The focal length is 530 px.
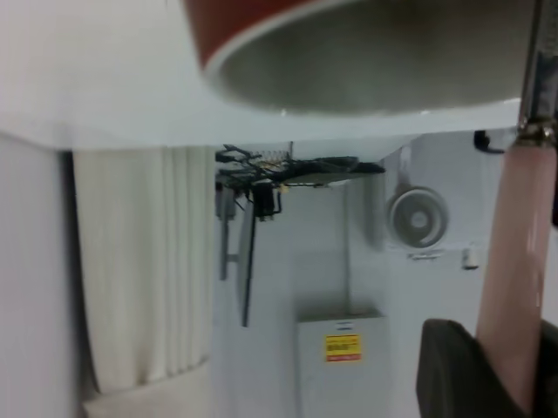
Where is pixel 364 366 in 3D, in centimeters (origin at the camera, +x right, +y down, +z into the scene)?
(41.2, 69.7, 242.4)

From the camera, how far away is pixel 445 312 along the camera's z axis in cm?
242.3

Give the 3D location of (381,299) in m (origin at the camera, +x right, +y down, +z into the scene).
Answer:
(0.493, 0.396, 2.447)

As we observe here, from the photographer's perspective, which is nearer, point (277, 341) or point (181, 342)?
point (181, 342)

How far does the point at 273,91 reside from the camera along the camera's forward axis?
0.586 feet

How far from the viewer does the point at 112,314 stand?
26.76 inches

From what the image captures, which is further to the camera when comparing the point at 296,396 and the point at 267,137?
the point at 296,396

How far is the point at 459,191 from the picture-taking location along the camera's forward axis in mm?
2203

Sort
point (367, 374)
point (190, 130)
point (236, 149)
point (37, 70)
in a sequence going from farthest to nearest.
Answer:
point (367, 374) > point (236, 149) > point (190, 130) > point (37, 70)

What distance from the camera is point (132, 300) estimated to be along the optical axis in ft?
2.246

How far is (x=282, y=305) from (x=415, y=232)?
0.731 m

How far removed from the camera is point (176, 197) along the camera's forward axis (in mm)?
708

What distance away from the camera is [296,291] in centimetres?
247.2

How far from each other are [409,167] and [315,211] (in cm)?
49.0

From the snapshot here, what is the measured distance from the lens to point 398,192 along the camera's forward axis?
211.9cm

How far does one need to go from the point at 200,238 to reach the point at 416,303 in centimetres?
188.2

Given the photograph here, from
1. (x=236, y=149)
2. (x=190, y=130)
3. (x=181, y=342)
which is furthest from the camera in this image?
(x=236, y=149)

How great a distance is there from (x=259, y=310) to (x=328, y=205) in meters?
0.585

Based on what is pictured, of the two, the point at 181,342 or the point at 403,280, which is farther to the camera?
the point at 403,280

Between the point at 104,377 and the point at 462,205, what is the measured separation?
71.91 inches

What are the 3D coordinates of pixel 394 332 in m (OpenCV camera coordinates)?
(0.548, 0.544, 2.431)

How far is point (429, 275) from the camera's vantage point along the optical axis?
7.983 ft

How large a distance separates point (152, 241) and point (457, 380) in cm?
62.2
